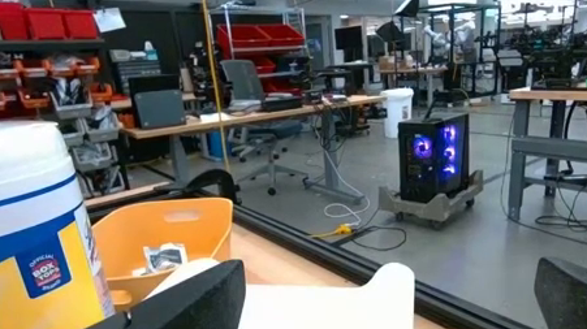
how far till the fingertips are even with the dark blue label near (43,265)
(Unit: millimeters) No need to be exact.
51

how much do we shift the wrist sideways to center the fingers on the dark blue label near (43,265)
(Unit: millimeters) No need to be exact.
132 to the left

